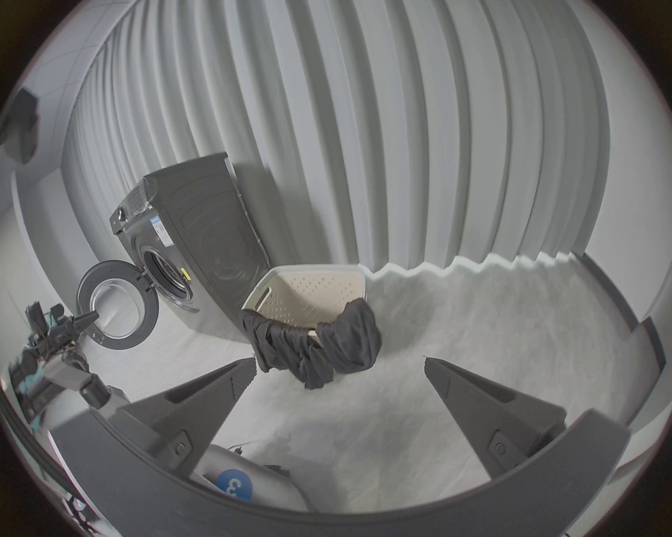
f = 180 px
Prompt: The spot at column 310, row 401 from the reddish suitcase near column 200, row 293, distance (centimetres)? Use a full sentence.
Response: I don't see the reddish suitcase anywhere in the frame.

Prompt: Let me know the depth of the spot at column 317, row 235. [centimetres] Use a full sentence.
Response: The distance between the lens and the spot at column 317, row 235 is 106.5 cm.

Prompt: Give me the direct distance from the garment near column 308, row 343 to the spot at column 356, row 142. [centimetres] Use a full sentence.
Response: Going straight from the garment near column 308, row 343 to the spot at column 356, row 142 covers 78.3 cm.

